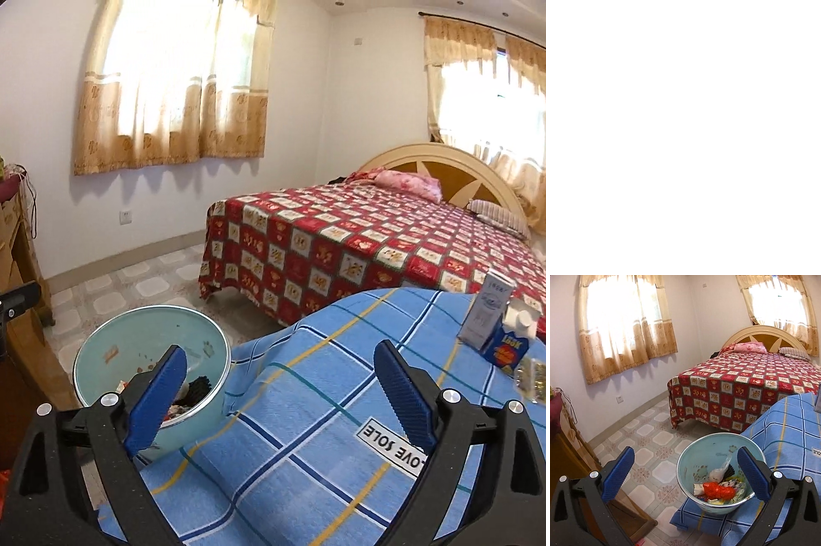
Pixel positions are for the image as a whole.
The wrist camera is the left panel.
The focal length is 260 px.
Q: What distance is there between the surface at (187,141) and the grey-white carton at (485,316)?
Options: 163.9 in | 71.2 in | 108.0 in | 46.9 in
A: 71.2 in
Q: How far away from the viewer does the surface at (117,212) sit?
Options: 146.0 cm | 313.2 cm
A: 146.0 cm
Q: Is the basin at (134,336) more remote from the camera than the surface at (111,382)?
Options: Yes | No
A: Yes
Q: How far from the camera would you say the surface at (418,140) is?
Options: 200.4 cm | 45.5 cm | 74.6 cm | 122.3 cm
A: 200.4 cm
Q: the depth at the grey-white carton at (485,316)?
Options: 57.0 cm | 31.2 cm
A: 31.2 cm
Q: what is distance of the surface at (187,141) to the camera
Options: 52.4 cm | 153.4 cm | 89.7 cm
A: 153.4 cm
